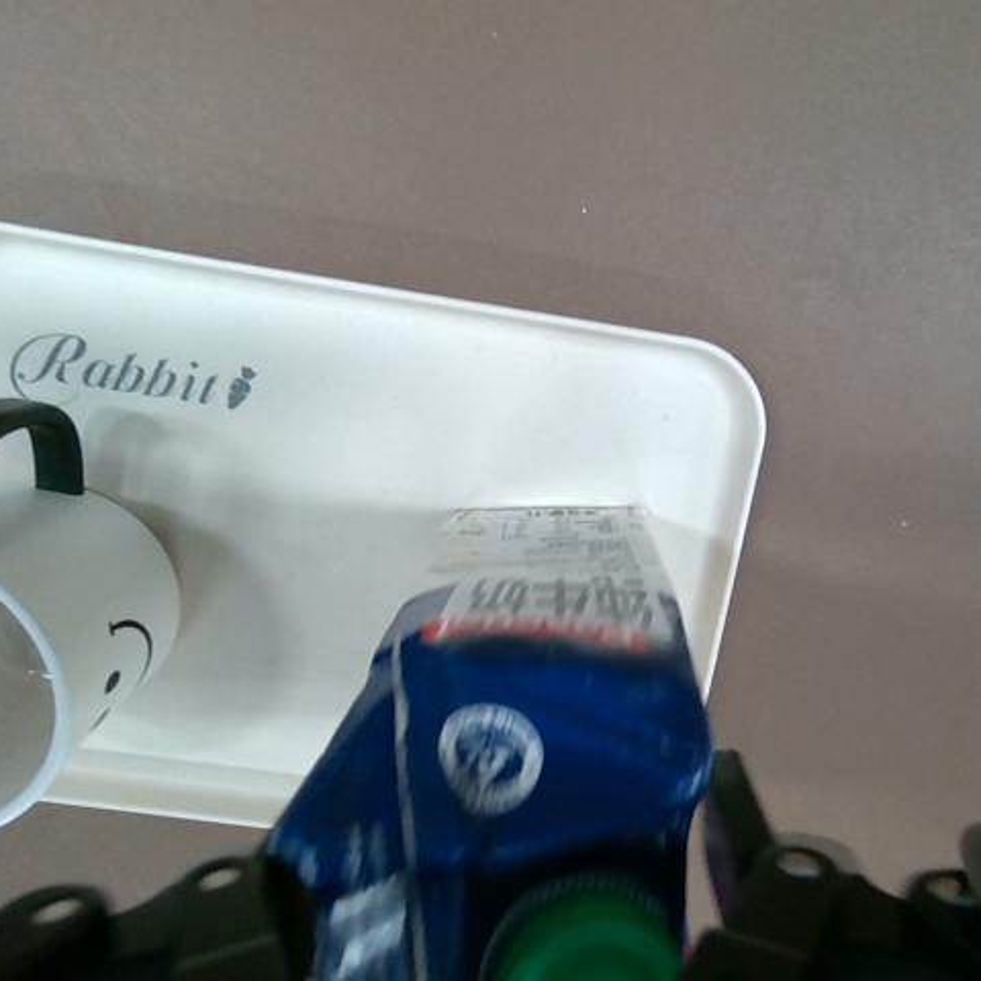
- gap fingertips the milk located at (518, 757): 4.0 cm
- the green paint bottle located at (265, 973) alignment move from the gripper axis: Not found
